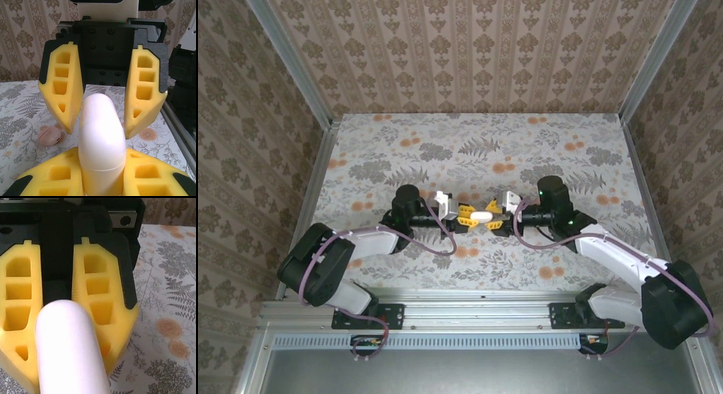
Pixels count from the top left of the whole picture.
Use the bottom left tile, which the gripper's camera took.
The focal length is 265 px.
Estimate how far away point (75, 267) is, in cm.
11.8
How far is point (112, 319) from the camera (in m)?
0.12
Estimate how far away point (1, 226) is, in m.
0.13
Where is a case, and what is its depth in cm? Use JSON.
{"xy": [73, 388], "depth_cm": 7.8}
